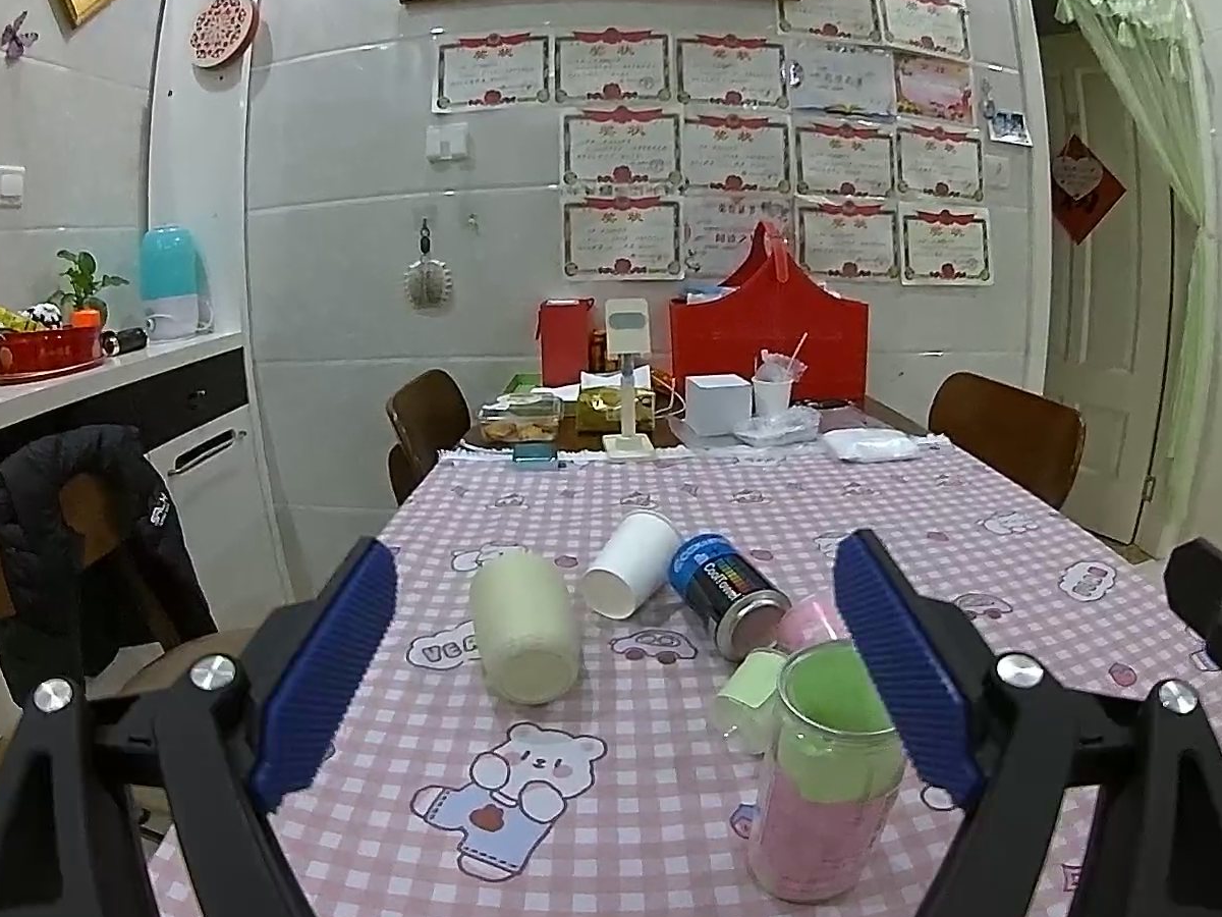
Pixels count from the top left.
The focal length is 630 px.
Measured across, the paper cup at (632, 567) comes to 5.8 cm.
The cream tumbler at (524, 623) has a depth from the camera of 39.9 cm.
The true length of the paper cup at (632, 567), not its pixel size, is 10.5 cm.
